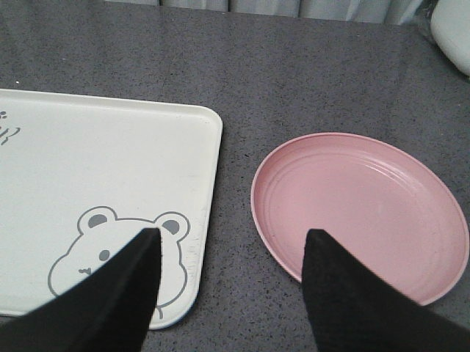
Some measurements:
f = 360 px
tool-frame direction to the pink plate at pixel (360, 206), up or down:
down
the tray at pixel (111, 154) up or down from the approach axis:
down
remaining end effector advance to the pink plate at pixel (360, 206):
0.226m
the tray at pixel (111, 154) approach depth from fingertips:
0.283m
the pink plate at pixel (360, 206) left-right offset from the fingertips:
0.129m right
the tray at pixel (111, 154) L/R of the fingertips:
left
